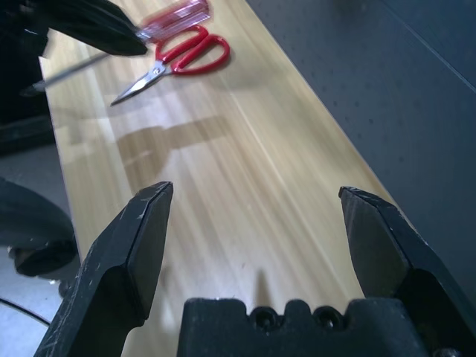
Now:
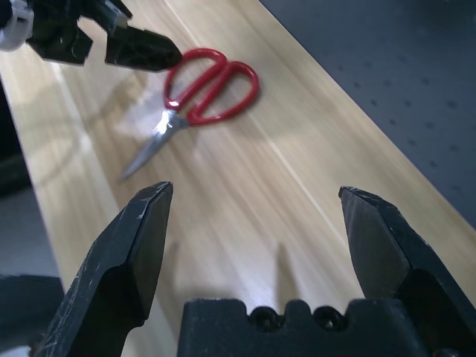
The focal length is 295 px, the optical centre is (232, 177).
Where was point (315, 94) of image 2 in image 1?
[272, 67]
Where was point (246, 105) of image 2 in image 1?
[217, 65]
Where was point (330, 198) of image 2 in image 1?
[267, 134]
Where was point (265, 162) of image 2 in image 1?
[224, 105]
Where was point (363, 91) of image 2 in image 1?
[305, 66]
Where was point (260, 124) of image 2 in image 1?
[225, 80]
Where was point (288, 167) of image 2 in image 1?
[240, 110]
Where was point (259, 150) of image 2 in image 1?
[221, 97]
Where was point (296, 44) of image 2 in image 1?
[265, 31]
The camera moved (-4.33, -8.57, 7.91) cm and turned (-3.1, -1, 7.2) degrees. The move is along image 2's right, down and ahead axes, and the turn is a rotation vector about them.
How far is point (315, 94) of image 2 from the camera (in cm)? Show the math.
Match in image 1: (272, 67)
Lens distortion: small
Corrected for the turn = (272, 67) rotated by (3.1, 1, -7.2) degrees = (263, 44)
Disparity in x = 263 - 315 = -52 px
Pixels from centre = 263 - 232 = 31 px
Depth = (focal length * move right - pixels from centre * move ahead) / disparity = (295 * (-4.33) - 31 * 7.91) / (-52) = (-1277.35 - 245.21) / (-52) = -1522.56 / (-52) = 29.3 cm
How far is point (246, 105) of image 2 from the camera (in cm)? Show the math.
Match in image 1: (217, 65)
Lens distortion: small
Corrected for the turn = (217, 65) rotated by (3.1, 1, -7.2) degrees = (207, 49)
Disparity in y = 49 - 105 = -56 px
Pixels from centre = 49 - 177 = -128 px
Depth = (focal length * move down - pixels from centre * move ahead) / disparity = (295 * (-8.57) - (-128) * 7.91) / (-56) = (-2528.15 - (-1012.48)) / (-56) = -1515.67 / (-56) = 27.1 cm
